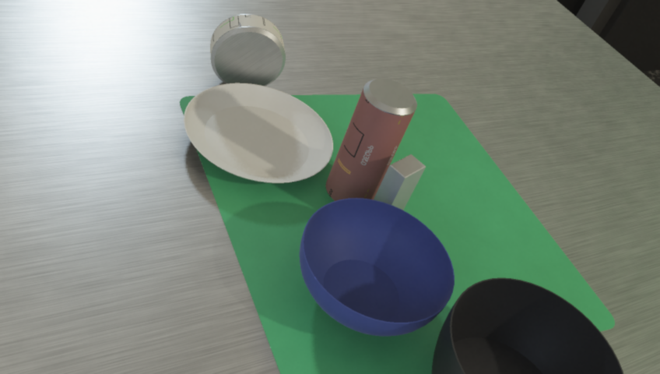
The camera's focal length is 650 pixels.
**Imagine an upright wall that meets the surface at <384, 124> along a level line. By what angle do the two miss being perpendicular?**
90 deg

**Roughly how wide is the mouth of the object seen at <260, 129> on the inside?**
0.160 m

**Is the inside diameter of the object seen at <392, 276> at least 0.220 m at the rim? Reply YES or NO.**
NO

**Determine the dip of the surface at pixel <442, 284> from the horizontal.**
74 deg

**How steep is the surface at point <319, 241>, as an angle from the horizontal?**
49 deg

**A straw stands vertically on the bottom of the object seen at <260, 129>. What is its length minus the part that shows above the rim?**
0.014 m

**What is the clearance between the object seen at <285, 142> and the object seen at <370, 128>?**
0.008 m

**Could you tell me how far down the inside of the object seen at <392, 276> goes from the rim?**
0.050 m

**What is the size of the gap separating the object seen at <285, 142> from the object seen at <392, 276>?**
0.067 m

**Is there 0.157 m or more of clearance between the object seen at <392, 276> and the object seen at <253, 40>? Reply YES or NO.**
YES

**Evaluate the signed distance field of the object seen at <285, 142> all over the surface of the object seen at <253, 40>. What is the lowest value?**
0.009 m

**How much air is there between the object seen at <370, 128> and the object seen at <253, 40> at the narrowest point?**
0.143 m

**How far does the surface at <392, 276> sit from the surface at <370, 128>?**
0.141 m

